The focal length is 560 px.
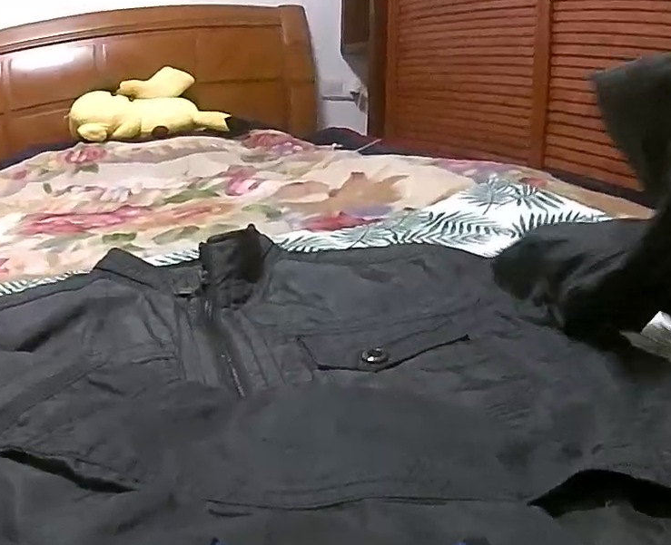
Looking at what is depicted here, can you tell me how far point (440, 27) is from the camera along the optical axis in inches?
56.62

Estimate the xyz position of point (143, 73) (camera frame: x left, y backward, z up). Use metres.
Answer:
(0.620, -1.694, 0.686)

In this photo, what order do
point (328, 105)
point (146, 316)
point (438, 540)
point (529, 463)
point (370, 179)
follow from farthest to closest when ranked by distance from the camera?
point (328, 105), point (370, 179), point (146, 316), point (529, 463), point (438, 540)

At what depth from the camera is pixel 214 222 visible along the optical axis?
79.1 cm

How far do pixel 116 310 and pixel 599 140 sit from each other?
3.111ft

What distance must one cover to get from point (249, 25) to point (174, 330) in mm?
1756

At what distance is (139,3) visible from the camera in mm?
1725

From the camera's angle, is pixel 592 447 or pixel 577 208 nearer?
pixel 592 447

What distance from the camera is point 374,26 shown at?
1666mm

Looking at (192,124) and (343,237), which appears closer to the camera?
(343,237)

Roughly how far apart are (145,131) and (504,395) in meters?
1.499

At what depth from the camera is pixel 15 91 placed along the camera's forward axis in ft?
5.004

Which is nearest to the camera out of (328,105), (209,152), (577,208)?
(577,208)

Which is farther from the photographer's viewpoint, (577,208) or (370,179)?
(370,179)

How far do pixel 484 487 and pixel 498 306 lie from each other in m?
0.219

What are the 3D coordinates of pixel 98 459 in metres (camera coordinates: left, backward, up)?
(0.108, -0.224, -0.079)

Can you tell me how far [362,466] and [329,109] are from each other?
2048 millimetres

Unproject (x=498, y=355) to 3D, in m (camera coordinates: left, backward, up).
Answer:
(-0.104, -0.343, -0.050)

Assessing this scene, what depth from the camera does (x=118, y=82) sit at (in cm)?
165.9

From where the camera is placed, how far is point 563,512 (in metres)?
0.189

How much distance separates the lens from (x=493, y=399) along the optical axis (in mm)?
288

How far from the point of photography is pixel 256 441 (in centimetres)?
25.6

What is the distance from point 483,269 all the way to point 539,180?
39.0 cm
